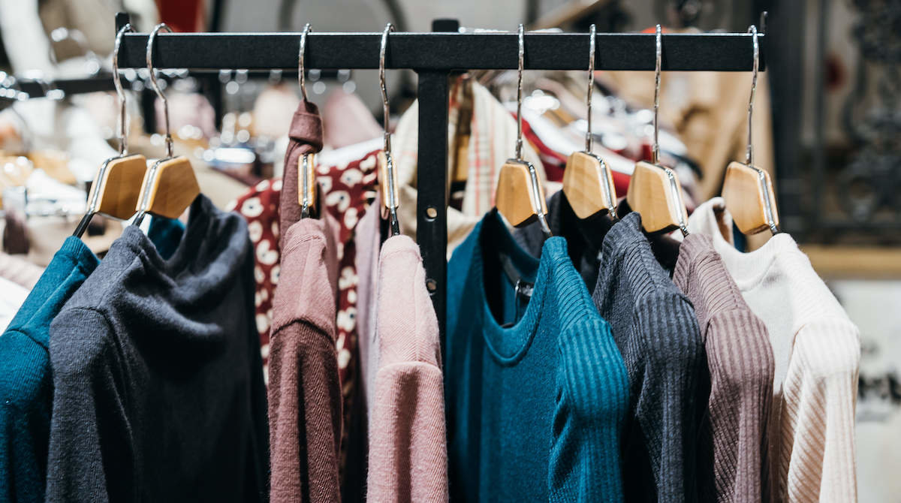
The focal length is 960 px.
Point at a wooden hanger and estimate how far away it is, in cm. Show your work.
Pixel: (117, 169)
Edge pixels: (112, 215), (130, 25)
Span in pixels = √((130 - 112)² + (215 - 25)²) = 191 px
True span ≈ 17.0 cm
Distance = focal length × true span / span in pixels = 960 × 17.0 / 191 = 85.4 cm
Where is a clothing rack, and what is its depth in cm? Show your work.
Pixel: (436, 85)
Edge pixels: (121, 67), (765, 67)
Span in pixels = 765 - 121 = 644 px
True span ≈ 57.1 cm
Distance = focal length × true span / span in pixels = 960 × 57.1 / 644 = 85.1 cm
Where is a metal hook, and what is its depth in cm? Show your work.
Pixel: (387, 134)
Edge pixels: (386, 25), (393, 235)
Span in pixels = √((393 - 386)² + (235 - 25)²) = 210 px
True span ≈ 18.3 cm
Distance = focal length × true span / span in pixels = 960 × 18.3 / 210 = 83.7 cm
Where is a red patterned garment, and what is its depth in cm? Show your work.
Pixel: (267, 254)
Edge pixels: (318, 167), (345, 410)
Span in pixels = √((345 - 318)² + (410 - 167)²) = 244 px
True span ≈ 26.5 cm
Distance = focal length × true span / span in pixels = 960 × 26.5 / 244 = 104.3 cm
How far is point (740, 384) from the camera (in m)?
0.678
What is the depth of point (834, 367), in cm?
67.5
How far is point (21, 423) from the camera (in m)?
0.691
